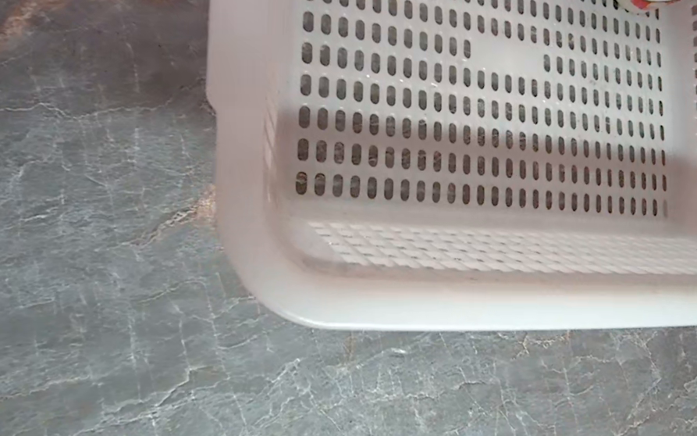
<question>Which is further off, the point at (253, 54) or the point at (379, 27)?</question>
<answer>the point at (379, 27)</answer>
<question>I need to know which is nearer the camera, the point at (262, 287) or the point at (165, 284).</question>
<answer>the point at (262, 287)</answer>
<question>what depth is the point at (400, 420) at
No need to be exact.</question>
<answer>28 centimeters</answer>
<question>How far does the point at (392, 336) lie from the point of view of this shot? No need to be exact.</question>
<answer>28 centimeters</answer>
